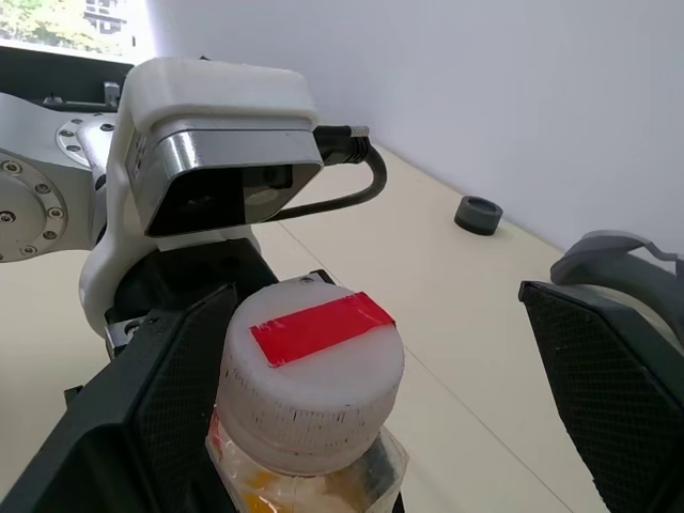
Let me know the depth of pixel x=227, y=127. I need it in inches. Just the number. 3.8
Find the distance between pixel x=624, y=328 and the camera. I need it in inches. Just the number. 2.8
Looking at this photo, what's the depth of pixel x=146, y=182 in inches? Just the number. 3.9
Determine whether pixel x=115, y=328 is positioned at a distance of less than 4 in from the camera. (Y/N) N
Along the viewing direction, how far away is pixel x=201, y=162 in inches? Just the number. 3.5
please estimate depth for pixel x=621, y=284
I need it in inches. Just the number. 19.6
